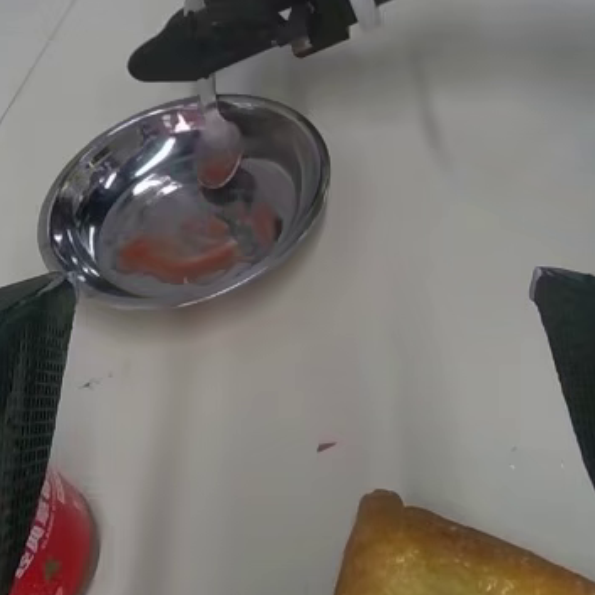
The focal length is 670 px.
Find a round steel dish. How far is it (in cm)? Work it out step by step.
Location: (144, 238)
Edge pixels: (45, 258), (323, 146)
Apparent size = sqrt((323 - 45)^2 + (258 - 146)^2) = 300 px
Actual size ≈ 13.5 cm
Depth = focal length * actual size / apparent size = 670 * 13.5 / 300 = 30.1 cm
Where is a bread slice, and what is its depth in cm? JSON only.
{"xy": [422, 573], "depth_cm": 17.8}
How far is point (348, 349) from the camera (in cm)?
25.9
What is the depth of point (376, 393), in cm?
24.4
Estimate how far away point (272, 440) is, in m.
0.241
